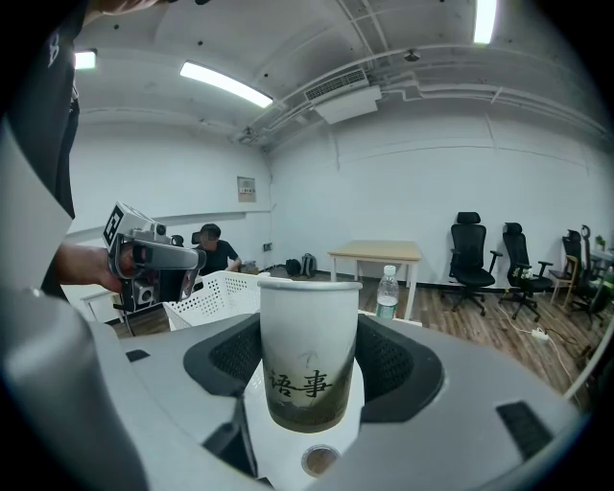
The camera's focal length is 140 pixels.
Where in the image do you see the cup, and how far from the camera (in centimetres)? (Use "n/a" if it's out of view.)
<309, 351>, 6 cm
